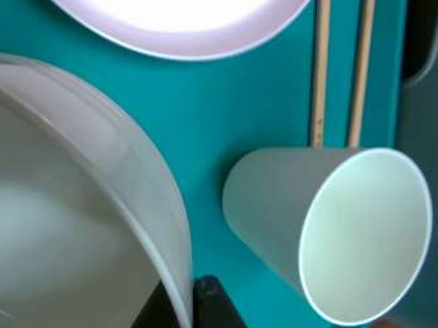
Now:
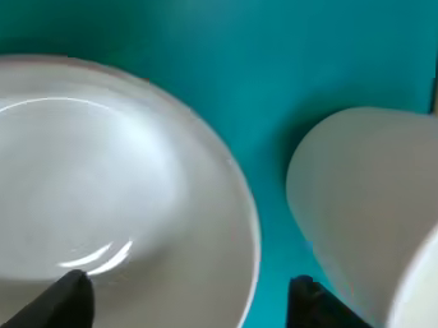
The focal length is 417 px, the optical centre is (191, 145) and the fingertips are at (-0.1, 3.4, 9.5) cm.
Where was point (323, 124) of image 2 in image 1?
[243, 159]
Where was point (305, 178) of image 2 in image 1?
[238, 192]
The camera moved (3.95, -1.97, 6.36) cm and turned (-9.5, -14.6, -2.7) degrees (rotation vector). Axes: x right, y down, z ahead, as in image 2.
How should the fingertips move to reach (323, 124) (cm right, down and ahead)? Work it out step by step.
In image 1: (243, 159)
Lens distortion: small
Without the rotation = (243, 159) rotated by (9.5, 14.6, 2.7) degrees = (359, 93)
Parallax in x = 359 - 323 = 36 px
Pixels from centre = 359 - 191 = 168 px
Depth = (focal length · move right - pixels from centre · move ahead) / parallax = (417 · 3.95 - 168 · 6.36) / 36 = (1647.15 - 1068.48) / 36 = 578.67 / 36 = 16.1 cm
Right of the camera = (x - centre x) · depth / focal length = (323 - 191) · 16.1 / 417 = 5.1 cm
Down from the camera = (y - centre y) · depth / focal length = (124 - 145) · 16.1 / 417 = -0.8 cm
From the fingertips = (right, down, depth) - fingertips = (5.1, -0.8, 16.1) - (-0.1, 3.4, 9.5) = (5.2, -4.2, 6.6) cm
Between the fingers? no
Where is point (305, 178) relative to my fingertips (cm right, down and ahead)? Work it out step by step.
In image 1: (238, 192)
Lens distortion: small
Without the rotation = (238, 192) rotated by (9.5, 14.6, 2.7) degrees = (350, 128)
Parallax in y = 128 - 178 = -50 px
Pixels from centre = 128 - 145 = -17 px
Depth = (focal length · move down - pixels from centre · move ahead) / parallax = (417 · (-1.97) - (-17) · 6.36) / (-50) = (-821.49 - (-108.12)) / (-50) = -713.37 / (-50) = 14.3 cm
Right of the camera = (x - centre x) · depth / focal length = (305 - 191) · 14.3 / 417 = 3.9 cm
Down from the camera = (y - centre y) · depth / focal length = (178 - 145) · 14.3 / 417 = 1.1 cm
From the fingertips = (right, down, depth) - fingertips = (3.9, 1.1, 14.3) - (-0.1, 3.4, 9.5) = (4.0, -2.3, 4.8) cm
Between the fingers? no
